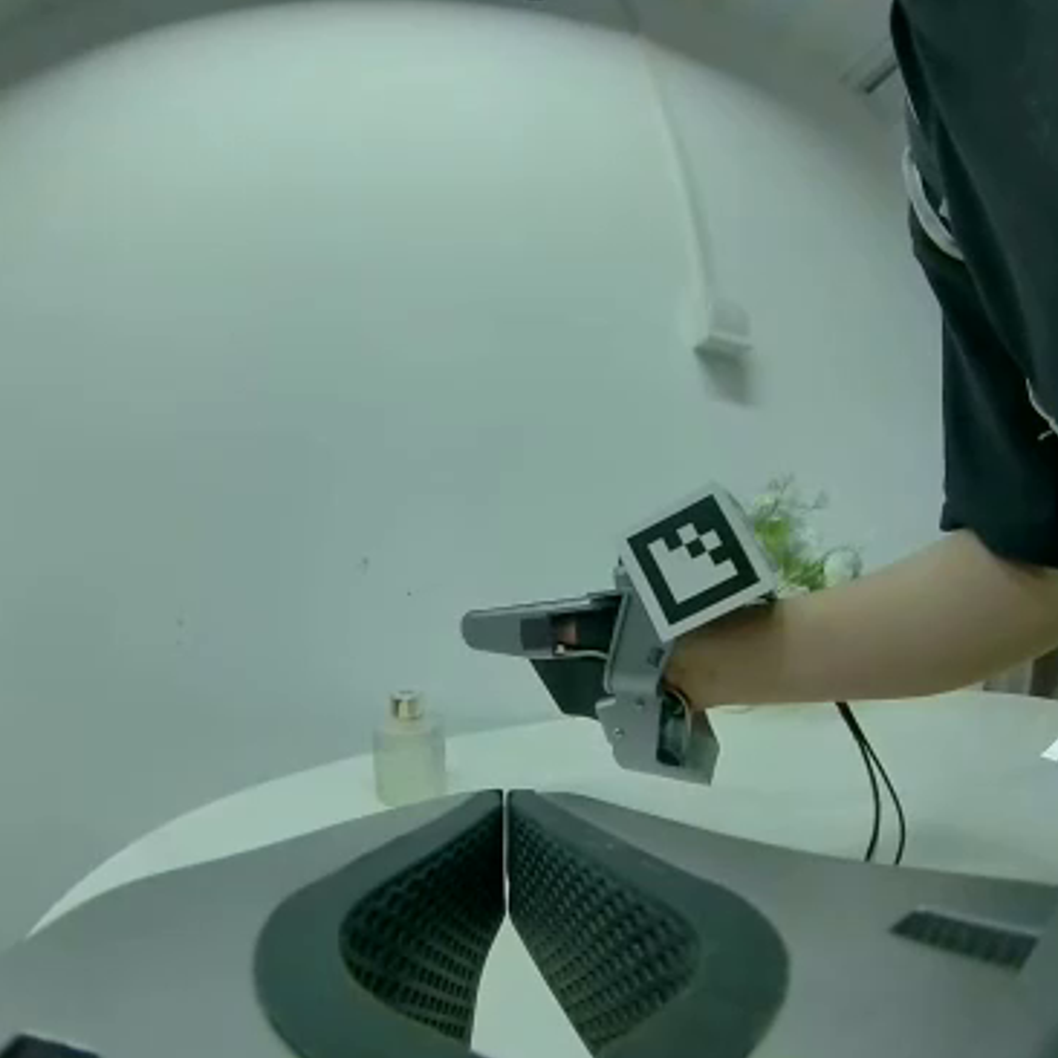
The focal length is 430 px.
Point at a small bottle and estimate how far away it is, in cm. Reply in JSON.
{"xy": [406, 750], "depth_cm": 37.1}
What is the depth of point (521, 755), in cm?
51.0
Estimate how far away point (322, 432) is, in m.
0.517
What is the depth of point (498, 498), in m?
0.560
